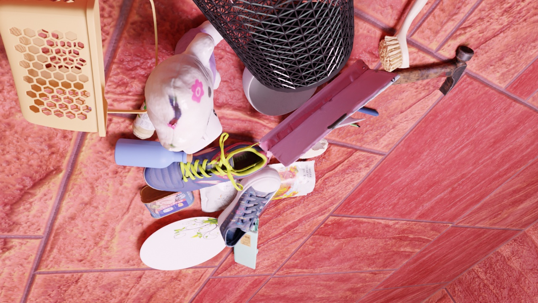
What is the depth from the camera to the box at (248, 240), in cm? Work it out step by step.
Edge pixels: (256, 219), (255, 268)
True size parallel to the image plane ≈ 13.4 cm
Size in pixels = √((256 − 255)² + (268 − 219)²) = 49 px
Focal length ≈ 390 px
Distance = focal length × true size / size in pixels = 390 × 13.4 / 49 = 106.7 cm
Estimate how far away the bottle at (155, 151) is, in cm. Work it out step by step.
Edge pixels: (114, 151), (187, 157)
True size parallel to the image plane ≈ 13.1 cm
Size in pixels = √((187 − 114)² + (157 − 151)²) = 73 px
Distance = focal length × true size / size in pixels = 390 × 13.1 / 73 = 70.0 cm
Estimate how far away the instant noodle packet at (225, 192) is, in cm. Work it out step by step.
Edge pixels: (200, 195), (315, 174)
True size parallel to the image plane ≈ 27.5 cm
Size in pixels = √((315 − 200)² + (195 − 174)²) = 117 px
Distance = focal length × true size / size in pixels = 390 × 27.5 / 117 = 91.7 cm
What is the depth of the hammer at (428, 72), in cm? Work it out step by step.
Edge pixels: (393, 84), (473, 54)
True size parallel to the image plane ≈ 18.2 cm
Size in pixels = √((473 − 393)² + (84 − 54)²) = 85 px
Distance = focal length × true size / size in pixels = 390 × 18.2 / 85 = 83.5 cm
